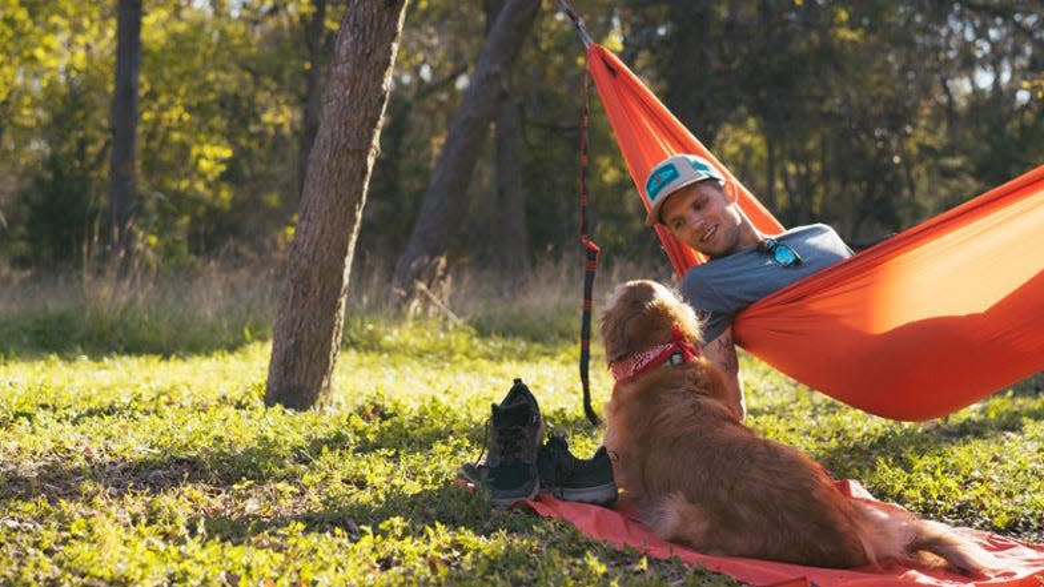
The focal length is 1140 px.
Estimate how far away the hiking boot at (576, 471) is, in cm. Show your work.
Edges: (538, 469), (612, 469)
Actual size ≈ 28.0 cm
Size in pixels = 612 − 538 = 74 px
Depth = focal length × actual size ÷ size in pixels = 1140 × 28.0 ÷ 74 = 431.4 cm
